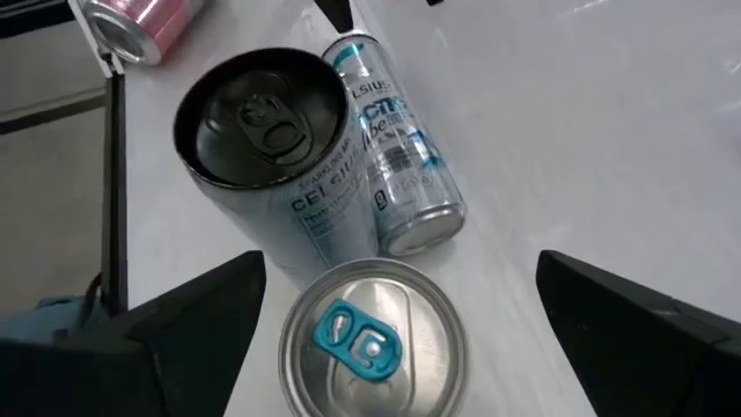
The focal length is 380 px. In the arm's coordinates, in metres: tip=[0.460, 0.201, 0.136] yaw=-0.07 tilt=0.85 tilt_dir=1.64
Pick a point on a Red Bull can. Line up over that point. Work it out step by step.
Red Bull can: pixel (373, 341)
Spot straight below the gripper: (407, 278)
Error right in the image ≈ -0.010 m
Error up in the image ≈ -0.019 m
Image right, in the arm's axes = (cos(yaw), sin(yaw)) = (cos(-0.07), sin(-0.07)) = (0.998, -0.070)
Image up, in the arm's axes = (-sin(yaw), cos(yaw)) = (0.070, 0.998)
Move = error right × image right + error up × image up = -0.010 × (0.998, -0.070) + (-0.019) × (0.070, 0.998) = (-0.011, -0.018) m
Goal = tip + move = (0.460, 0.201) + (-0.011, -0.018) = (0.449, 0.183) m
Distance to move = √((-0.011)² + (-0.018)²) = 0.021 m
Lined up to begin with (within 0.02 m)? 0.021 ≥ 0.02, so no
